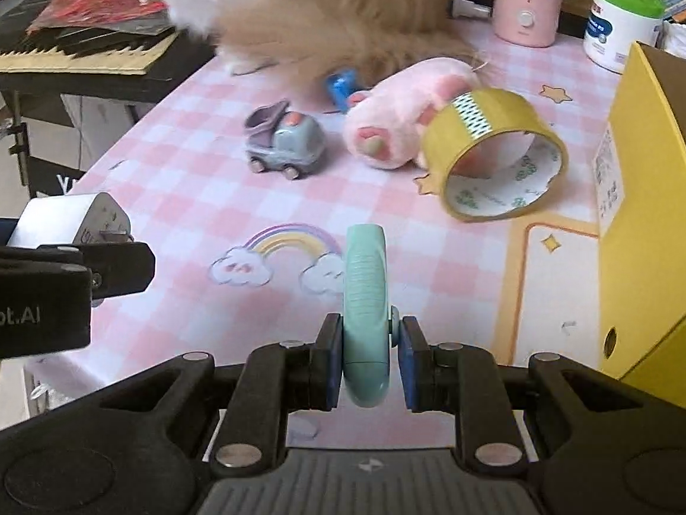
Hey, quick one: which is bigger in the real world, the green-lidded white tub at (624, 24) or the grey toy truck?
The green-lidded white tub
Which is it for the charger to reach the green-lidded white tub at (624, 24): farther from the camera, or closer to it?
Farther
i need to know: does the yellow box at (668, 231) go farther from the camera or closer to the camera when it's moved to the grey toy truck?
Farther
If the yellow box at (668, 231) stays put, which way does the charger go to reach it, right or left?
Right
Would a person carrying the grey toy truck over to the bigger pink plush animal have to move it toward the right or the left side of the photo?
Right
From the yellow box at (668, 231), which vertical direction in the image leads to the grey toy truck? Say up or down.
Up
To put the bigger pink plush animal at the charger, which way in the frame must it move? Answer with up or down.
Down
